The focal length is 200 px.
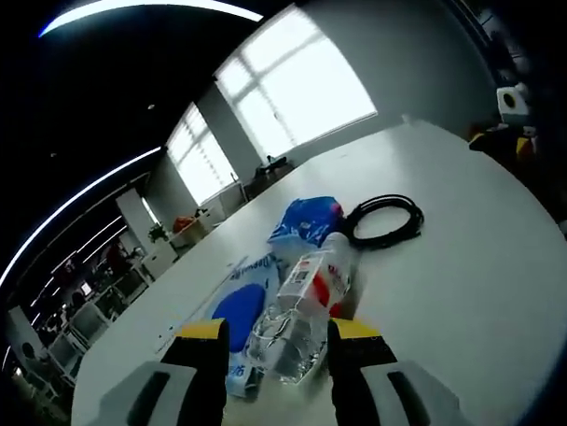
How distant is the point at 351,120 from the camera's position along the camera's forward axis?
7.087ft

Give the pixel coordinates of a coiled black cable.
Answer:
(389, 221)

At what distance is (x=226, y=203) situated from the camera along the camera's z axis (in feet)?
9.926

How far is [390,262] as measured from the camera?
0.690 ft

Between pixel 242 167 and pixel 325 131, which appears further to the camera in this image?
pixel 242 167

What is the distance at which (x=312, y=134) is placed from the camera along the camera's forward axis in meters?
2.557

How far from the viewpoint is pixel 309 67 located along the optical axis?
6.666ft

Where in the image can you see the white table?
(473, 273)

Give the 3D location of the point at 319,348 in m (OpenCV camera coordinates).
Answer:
(0.030, 0.113, 0.136)

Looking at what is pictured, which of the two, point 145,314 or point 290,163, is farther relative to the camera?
point 290,163

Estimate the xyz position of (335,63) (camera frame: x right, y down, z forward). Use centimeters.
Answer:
(61.5, -183.4, 182.7)

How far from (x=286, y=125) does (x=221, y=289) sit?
2729mm

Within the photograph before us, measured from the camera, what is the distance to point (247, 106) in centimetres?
283.7

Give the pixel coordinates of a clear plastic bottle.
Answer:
(300,305)

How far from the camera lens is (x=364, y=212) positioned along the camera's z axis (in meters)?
0.344

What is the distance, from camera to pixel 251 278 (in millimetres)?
306

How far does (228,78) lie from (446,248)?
3597mm

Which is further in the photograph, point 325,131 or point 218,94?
point 218,94

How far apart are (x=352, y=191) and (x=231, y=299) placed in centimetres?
38.3

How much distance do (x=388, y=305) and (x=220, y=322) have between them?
15.6 cm
